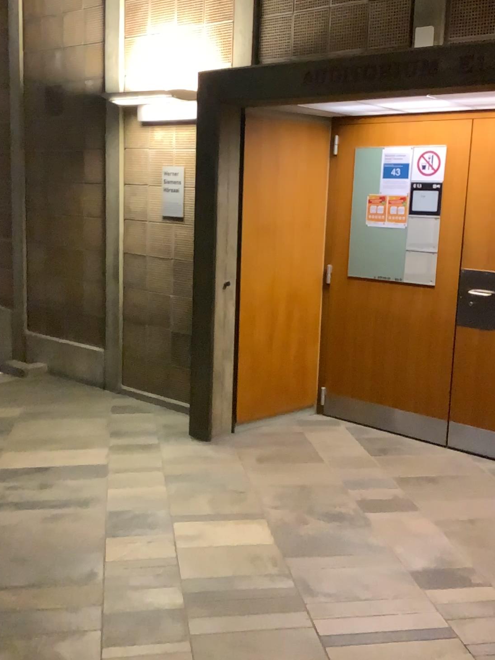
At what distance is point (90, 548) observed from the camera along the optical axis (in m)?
3.13

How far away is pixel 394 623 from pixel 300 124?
10.1 ft

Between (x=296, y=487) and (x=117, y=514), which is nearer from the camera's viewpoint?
(x=117, y=514)

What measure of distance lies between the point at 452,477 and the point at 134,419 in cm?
208

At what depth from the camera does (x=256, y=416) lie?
4.89m

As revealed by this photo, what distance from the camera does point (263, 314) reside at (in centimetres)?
475

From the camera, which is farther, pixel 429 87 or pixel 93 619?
pixel 429 87

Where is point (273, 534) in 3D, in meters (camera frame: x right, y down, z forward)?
(0.12, 0.93, 3.35)

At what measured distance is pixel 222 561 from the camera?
308cm

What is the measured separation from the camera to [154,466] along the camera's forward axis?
13.4 feet

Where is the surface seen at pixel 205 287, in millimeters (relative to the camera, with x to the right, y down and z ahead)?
(-255, -259, 4395)

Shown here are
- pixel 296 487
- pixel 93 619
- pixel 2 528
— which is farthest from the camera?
pixel 296 487

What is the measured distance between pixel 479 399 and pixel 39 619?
2910 mm

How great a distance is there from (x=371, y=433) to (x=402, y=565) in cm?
176

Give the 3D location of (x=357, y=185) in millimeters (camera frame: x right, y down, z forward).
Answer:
(737, -962, 4790)

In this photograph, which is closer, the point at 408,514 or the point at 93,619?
the point at 93,619

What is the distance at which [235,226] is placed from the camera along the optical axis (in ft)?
14.6

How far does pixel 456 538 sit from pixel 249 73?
264cm

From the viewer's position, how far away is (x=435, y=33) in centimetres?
360

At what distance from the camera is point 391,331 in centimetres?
479

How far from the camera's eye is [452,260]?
175 inches

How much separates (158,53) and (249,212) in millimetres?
1347

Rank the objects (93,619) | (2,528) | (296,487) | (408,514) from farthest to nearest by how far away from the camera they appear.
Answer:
1. (296,487)
2. (408,514)
3. (2,528)
4. (93,619)
